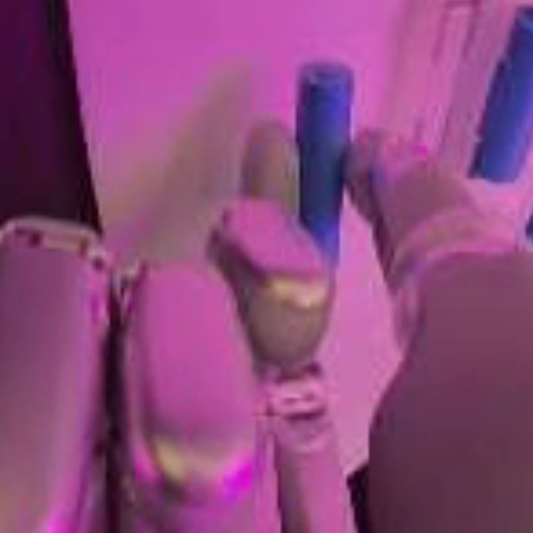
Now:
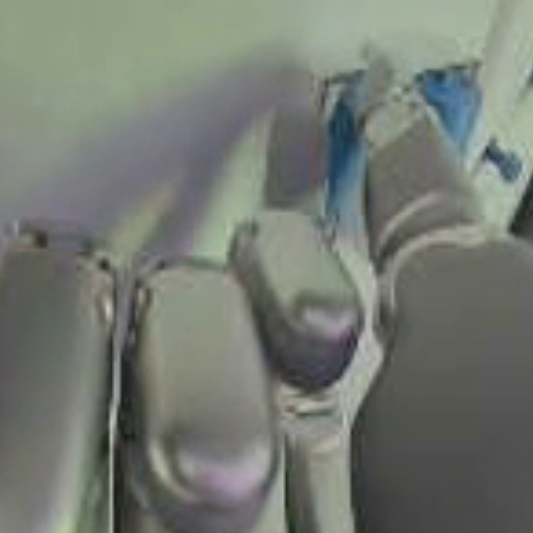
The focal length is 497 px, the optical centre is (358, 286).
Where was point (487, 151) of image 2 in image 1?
out of view
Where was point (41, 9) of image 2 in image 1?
out of view
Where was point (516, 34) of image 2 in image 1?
out of view
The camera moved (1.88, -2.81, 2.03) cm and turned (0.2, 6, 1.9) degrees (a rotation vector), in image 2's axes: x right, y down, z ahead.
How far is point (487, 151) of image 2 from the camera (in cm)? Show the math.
Same point in image 1: out of view, so can't triangulate
Estimated depth: about 25.9 cm
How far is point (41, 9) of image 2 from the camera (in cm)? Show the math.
Same point in image 1: out of view, so can't triangulate
Estimated depth: about 8.2 cm
